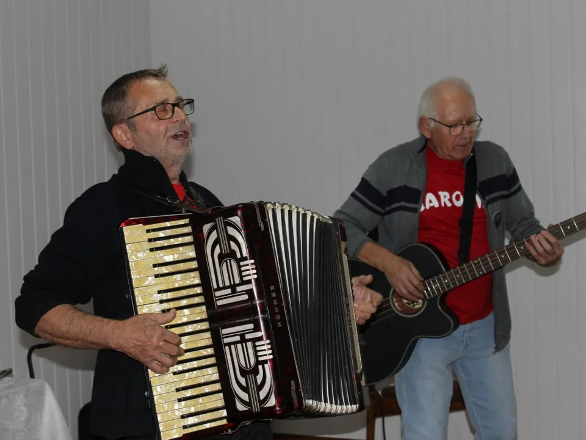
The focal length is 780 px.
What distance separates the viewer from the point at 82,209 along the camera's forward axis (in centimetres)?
185

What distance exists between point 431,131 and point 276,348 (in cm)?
163

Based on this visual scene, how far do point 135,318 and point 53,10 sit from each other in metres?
2.58

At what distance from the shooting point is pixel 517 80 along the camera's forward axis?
151 inches

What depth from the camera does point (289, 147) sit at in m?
4.33

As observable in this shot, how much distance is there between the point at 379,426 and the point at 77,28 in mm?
2585

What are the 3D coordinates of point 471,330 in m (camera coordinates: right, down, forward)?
(0.67, 0.42, 2.95)

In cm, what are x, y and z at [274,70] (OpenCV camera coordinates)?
(-10, -83, 435)

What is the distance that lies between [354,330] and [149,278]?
1.91ft

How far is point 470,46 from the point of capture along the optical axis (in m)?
3.92

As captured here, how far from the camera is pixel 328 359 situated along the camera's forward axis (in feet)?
6.12

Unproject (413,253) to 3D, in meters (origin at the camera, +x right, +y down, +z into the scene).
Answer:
(0.47, 0.13, 3.03)

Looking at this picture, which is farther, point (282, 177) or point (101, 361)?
point (282, 177)

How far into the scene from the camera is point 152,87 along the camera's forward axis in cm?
208

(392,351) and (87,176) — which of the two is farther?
(87,176)

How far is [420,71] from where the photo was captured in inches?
158

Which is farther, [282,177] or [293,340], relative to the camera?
[282,177]

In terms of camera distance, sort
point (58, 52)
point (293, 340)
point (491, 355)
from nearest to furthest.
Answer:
point (293, 340) < point (491, 355) < point (58, 52)

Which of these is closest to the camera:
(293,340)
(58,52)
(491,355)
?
(293,340)

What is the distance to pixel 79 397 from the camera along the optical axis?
3902mm

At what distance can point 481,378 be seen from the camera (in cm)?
295

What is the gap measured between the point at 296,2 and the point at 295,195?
1.06m

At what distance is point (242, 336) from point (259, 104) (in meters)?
2.83
